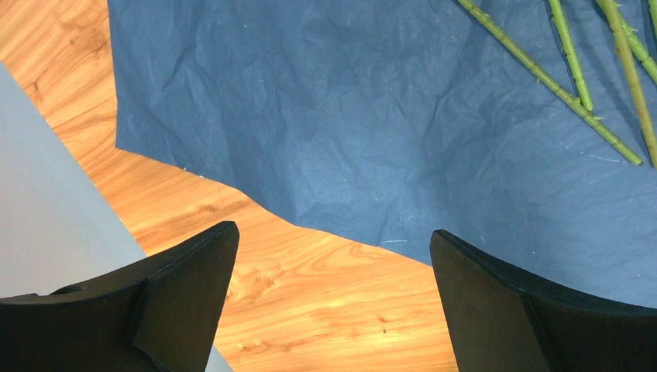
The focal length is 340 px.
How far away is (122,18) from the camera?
263 mm

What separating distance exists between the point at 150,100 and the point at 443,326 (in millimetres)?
334

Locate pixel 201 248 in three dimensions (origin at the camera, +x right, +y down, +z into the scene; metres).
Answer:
(-0.044, 0.020, 0.111)

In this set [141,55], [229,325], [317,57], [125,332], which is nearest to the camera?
[125,332]

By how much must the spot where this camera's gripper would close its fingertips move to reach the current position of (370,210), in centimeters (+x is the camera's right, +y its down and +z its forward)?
(3.1, -0.1, 12.7)

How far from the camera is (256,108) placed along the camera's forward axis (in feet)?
0.862

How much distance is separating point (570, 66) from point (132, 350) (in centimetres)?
26.0

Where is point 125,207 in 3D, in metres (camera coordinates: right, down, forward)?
(-0.219, 0.019, 0.347)

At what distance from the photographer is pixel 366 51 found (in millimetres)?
230

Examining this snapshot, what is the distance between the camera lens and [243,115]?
10.60 inches

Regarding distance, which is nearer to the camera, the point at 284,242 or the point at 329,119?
the point at 329,119

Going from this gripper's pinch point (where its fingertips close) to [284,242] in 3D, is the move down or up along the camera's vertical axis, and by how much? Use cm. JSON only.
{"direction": "down", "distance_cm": 3.2}

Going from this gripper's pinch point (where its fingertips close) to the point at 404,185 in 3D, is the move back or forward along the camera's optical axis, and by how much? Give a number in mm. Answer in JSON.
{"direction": "forward", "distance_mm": 114}

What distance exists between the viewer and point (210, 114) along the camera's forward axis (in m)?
0.279

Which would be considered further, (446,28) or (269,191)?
(269,191)

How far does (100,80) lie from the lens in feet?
0.957

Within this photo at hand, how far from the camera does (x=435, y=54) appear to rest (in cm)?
22.2

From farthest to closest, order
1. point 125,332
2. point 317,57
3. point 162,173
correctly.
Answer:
point 162,173
point 317,57
point 125,332

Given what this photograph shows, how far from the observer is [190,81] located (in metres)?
0.271

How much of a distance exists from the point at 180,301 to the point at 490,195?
22.7 centimetres

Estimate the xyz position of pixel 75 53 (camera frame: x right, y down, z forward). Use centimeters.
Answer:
(-22.5, -11.8, 28.7)

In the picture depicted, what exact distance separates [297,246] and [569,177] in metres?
0.226

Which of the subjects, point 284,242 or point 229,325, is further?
point 229,325

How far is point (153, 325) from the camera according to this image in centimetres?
8.2

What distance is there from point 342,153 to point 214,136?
0.115 meters

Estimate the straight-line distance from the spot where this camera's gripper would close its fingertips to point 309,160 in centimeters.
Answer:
12.3

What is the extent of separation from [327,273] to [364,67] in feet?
0.618
